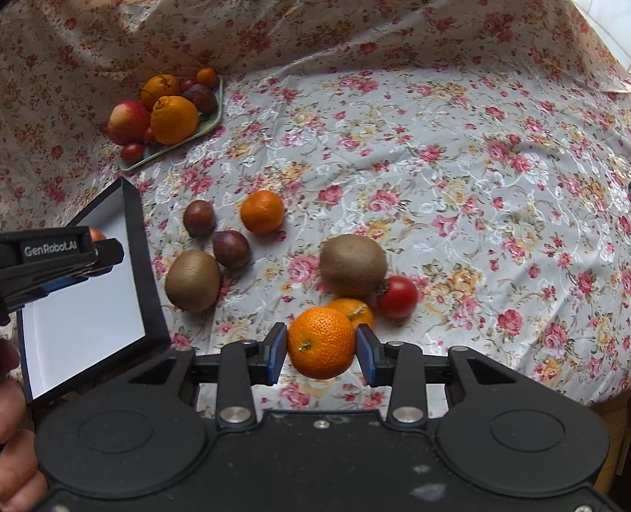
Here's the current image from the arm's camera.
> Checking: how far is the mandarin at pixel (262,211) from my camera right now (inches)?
10.0
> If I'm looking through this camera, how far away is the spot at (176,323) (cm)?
26.7
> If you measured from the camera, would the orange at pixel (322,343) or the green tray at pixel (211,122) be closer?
orange
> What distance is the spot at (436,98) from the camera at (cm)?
31.1
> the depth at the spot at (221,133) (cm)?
34.5
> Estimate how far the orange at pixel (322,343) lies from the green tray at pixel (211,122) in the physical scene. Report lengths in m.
0.362
